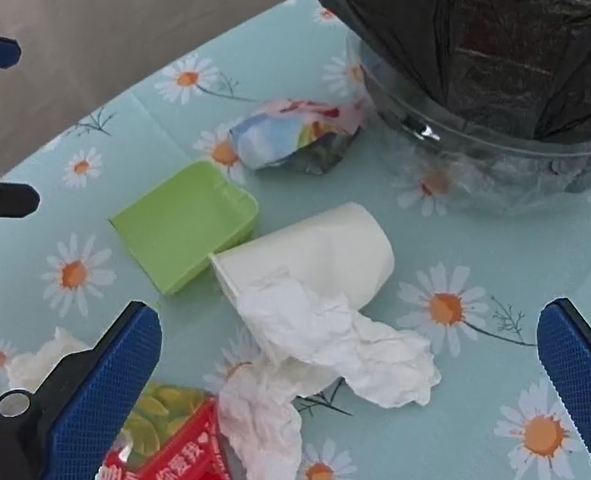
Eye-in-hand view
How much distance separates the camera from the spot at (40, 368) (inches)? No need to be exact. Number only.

10

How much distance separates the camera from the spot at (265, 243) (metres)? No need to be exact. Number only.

0.26

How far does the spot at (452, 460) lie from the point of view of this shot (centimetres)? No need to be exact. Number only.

24

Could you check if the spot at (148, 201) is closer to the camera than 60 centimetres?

yes

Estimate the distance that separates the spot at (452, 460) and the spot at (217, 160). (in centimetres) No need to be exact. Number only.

27

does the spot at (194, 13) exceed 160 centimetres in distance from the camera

no

